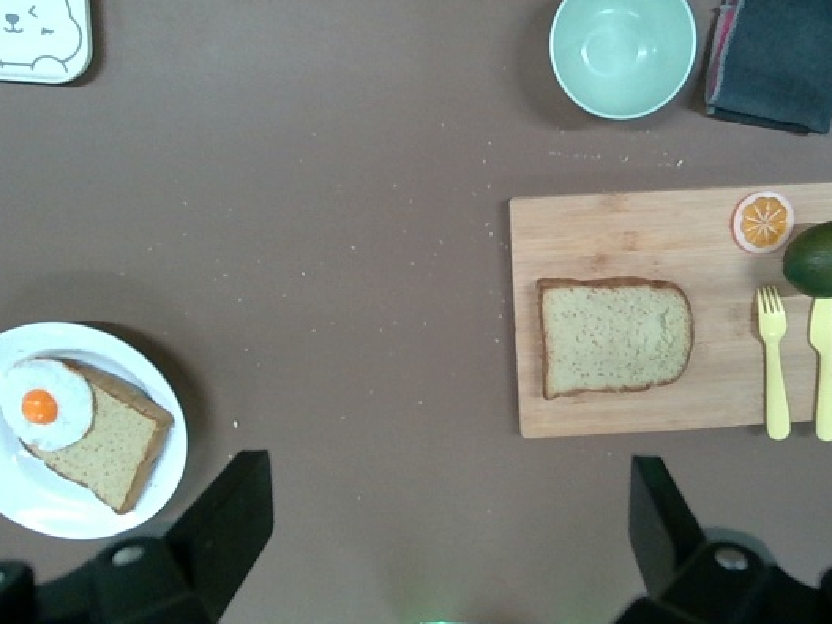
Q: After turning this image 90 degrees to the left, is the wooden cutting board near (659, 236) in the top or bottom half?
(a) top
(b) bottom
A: (a) top
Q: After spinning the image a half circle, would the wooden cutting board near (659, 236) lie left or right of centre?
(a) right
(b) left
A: (b) left
